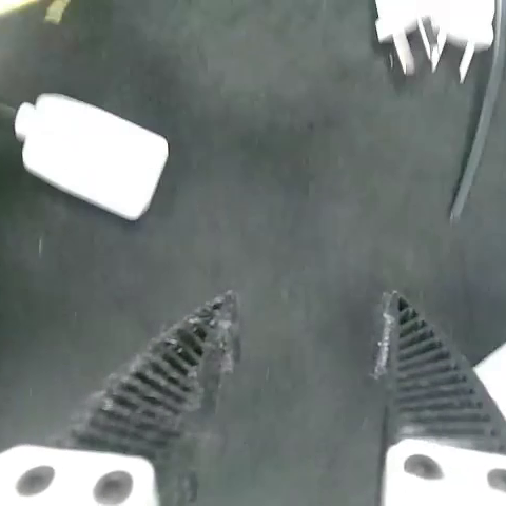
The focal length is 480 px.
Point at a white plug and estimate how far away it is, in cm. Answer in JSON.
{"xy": [88, 152], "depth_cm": 20.3}
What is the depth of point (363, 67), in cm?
20.5
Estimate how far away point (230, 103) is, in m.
0.20
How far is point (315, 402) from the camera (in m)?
0.25
